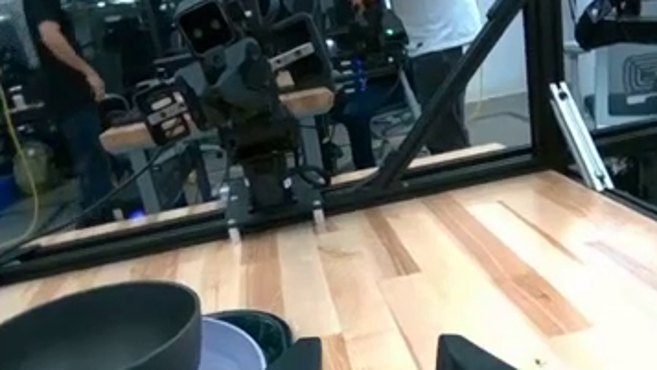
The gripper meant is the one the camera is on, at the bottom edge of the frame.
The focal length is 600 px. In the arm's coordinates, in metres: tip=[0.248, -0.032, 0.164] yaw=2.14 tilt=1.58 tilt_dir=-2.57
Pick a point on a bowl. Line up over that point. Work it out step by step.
Bowl: at (78, 365)
Spot straight below the gripper: below the image
Error right in the image ≈ -0.213 m
Error up in the image ≈ 0.273 m
Image right, in the arm's axes = (cos(yaw), sin(yaw)) = (cos(2.14), sin(2.14)) = (-0.539, 0.842)
Image up, in the arm's axes = (-sin(yaw), cos(yaw)) = (-0.842, -0.539)
Move = error right * image right + error up * image up = -0.213 * (-0.539, 0.842) + 0.273 * (-0.842, -0.539) = (-0.115, -0.326) m
Goal = tip + move = (0.248, -0.032) + (-0.115, -0.326) = (0.133, -0.358) m
Distance to move = sqrt((-0.115)^2 + (-0.326)^2) = 0.346 m
Already lined up (within 0.02 m)? 0.346 >= 0.02, so no
